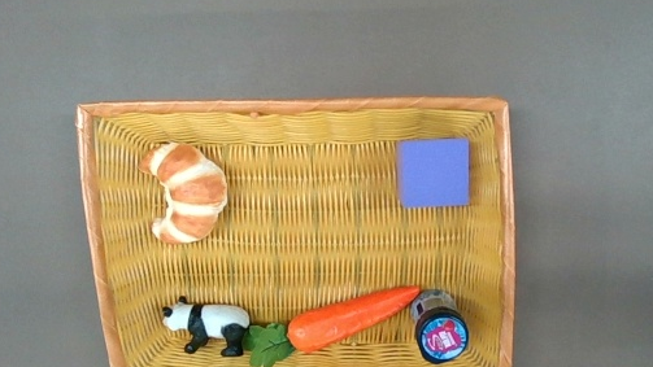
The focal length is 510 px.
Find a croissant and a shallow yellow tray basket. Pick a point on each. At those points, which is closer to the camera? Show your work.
Croissant: pixel (194, 180), depth ≈ 47.2 cm
Shallow yellow tray basket: pixel (314, 231), depth ≈ 53.0 cm
Compare the depths: 47.2 < 53.0
Answer: croissant
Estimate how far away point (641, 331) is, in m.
0.56
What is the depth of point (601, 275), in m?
0.55
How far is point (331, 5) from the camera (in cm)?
50.2
